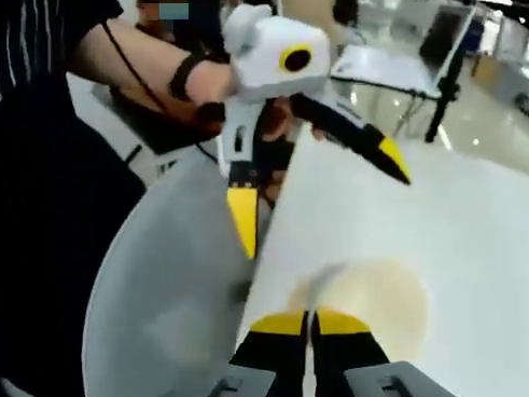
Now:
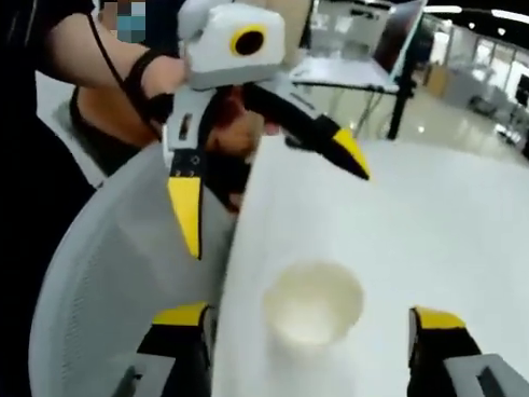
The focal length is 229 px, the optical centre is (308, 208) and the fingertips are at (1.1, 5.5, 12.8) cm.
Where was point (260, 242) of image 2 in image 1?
[296, 236]
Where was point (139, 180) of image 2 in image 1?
[187, 180]
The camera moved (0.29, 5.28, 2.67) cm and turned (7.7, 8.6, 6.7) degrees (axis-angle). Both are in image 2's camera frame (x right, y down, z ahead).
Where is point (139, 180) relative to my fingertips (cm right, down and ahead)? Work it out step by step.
Same point in image 1: (187, 180)
Lens distortion: too large to triangulate
Depth ≈ 20.4 cm
Right of the camera ≈ -18.9 cm
Down from the camera ≈ -3.1 cm
From the fingertips = (right, down, depth) - fingertips = (-18.9, -3.1, 20.4) - (1.1, 5.5, 12.8) = (-20.0, -8.6, 7.6) cm
Between the fingers? no
